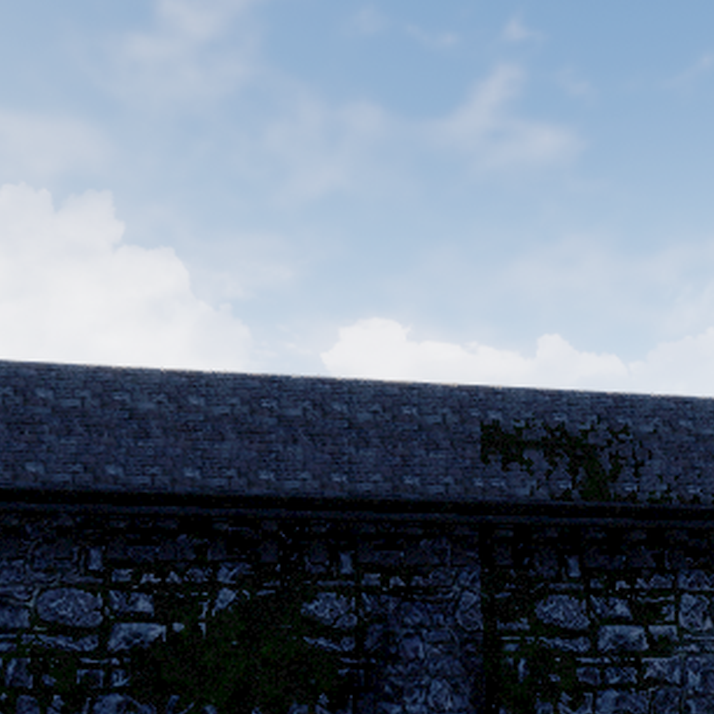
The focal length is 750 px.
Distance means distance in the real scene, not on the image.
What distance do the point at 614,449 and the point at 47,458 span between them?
39.3 ft

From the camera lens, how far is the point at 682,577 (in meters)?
16.7

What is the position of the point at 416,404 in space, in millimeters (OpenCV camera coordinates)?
(1251, 1063, 16175)

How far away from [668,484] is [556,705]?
5305mm

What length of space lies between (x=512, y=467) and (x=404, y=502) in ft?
8.25

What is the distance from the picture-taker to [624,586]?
16.4m

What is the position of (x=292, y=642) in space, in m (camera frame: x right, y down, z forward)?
(-1.30, 5.70, 14.81)

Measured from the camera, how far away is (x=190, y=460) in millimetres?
14976

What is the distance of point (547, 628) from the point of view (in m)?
15.8

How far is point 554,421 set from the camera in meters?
16.6

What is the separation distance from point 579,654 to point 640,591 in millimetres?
1969

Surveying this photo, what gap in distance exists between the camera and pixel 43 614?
14135 millimetres

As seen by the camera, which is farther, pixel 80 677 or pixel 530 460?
pixel 530 460

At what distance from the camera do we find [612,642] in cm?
1598

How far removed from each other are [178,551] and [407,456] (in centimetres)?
507

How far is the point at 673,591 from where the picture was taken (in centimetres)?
1655

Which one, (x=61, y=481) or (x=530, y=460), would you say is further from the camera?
(x=530, y=460)

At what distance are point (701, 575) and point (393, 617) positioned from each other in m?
7.07

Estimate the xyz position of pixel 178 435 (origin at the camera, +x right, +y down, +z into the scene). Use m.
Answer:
(-3.66, 1.62, 15.08)

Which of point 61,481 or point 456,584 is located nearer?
point 61,481

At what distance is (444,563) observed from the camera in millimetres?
15816
